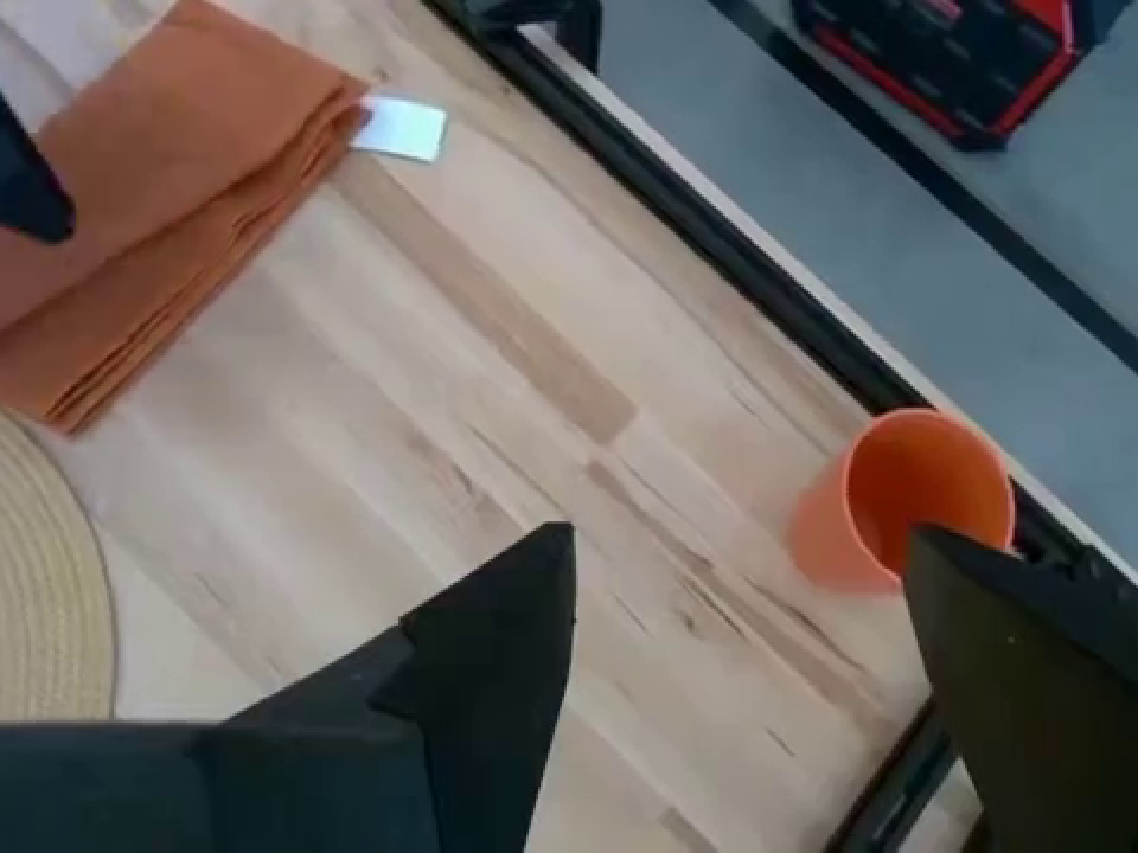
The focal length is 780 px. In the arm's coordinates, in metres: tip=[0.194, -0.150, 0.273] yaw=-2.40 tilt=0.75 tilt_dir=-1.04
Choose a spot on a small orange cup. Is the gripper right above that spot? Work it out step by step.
Small orange cup: at (902, 501)
Going straight down, the gripper lands at: (584, 675)
Error right in the picture: about 0.152 m
Error up in the picture: about 0.085 m
Picture right, in the arm's axes = (cos(yaw), sin(yaw)) = (cos(-2.40), sin(-2.40)) = (-0.737, -0.675)
Picture up, in the arm's axes = (-sin(yaw), cos(yaw)) = (0.675, -0.737)
Move = error right * picture right + error up * picture up = 0.152 * (-0.737, -0.675) + 0.085 * (0.675, -0.737) = (-0.055, -0.165) m
New position = tip + move = (0.194, -0.150) + (-0.055, -0.165) = (0.139, -0.315) m
Distance to move = sqrt((-0.055)^2 + (-0.165)^2) = 0.174 m
Lined up (within 0.02 m)? 0.174 >= 0.02, so no
